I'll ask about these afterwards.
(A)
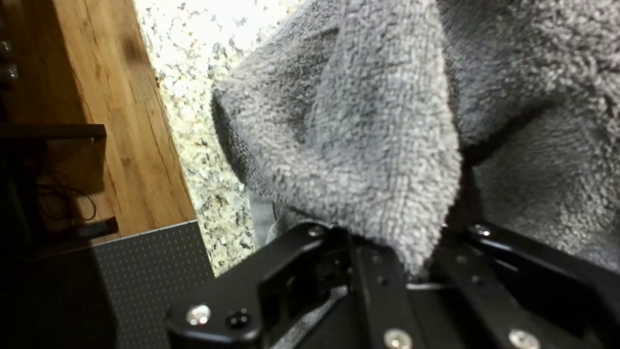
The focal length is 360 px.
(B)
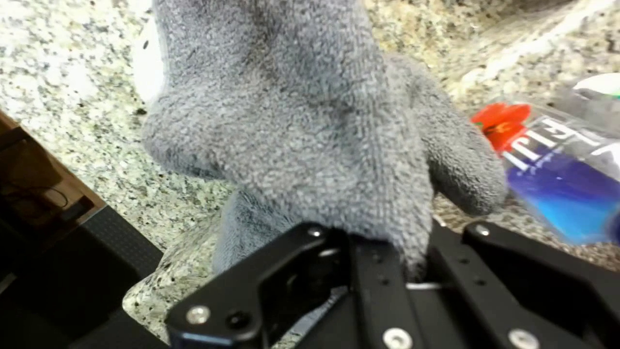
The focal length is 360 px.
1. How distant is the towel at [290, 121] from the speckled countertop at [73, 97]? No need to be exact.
39 centimetres
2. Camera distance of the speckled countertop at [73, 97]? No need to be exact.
41 centimetres
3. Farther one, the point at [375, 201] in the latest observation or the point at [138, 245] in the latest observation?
the point at [138, 245] in the latest observation
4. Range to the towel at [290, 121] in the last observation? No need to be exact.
14 centimetres
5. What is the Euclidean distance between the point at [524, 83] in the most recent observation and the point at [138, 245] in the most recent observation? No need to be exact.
159 centimetres
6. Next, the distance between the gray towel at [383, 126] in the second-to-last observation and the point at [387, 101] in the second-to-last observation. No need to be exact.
1 centimetre
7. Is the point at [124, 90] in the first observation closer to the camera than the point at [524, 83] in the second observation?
no
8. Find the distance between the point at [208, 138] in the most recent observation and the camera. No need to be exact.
14 centimetres
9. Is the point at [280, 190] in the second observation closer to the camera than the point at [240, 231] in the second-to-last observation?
yes
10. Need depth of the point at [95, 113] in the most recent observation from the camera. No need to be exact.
42 centimetres
